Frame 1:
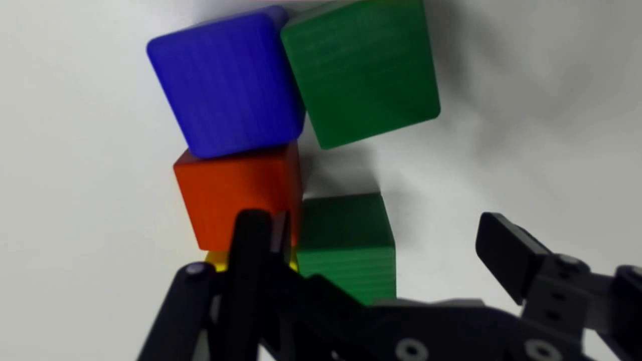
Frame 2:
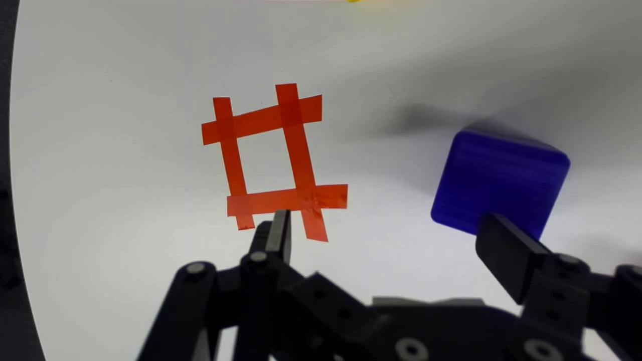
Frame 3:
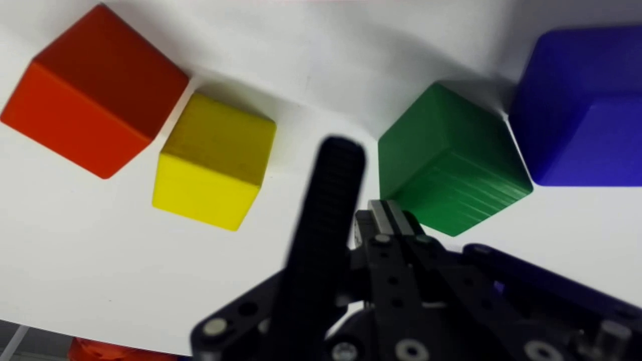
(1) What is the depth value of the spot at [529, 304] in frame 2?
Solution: Depth: 89mm.
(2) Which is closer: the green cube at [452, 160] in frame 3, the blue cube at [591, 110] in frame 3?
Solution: The blue cube sits closer.
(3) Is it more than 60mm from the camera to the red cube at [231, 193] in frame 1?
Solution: Yes.
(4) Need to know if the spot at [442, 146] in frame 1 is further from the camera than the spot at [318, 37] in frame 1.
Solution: Yes.
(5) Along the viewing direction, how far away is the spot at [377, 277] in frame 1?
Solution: 180mm from the camera.
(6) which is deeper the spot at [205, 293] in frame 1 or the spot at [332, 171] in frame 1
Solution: The spot at [332, 171] in frame 1, I'd say.
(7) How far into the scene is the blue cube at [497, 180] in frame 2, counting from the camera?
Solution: It's 166mm away.
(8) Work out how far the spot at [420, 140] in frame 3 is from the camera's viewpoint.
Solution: It's roughly 161mm from the lens.
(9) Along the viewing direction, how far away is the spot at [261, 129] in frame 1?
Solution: The spot at [261, 129] in frame 1 sits about 140mm away.
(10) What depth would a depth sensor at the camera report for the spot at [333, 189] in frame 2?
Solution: About 258mm.
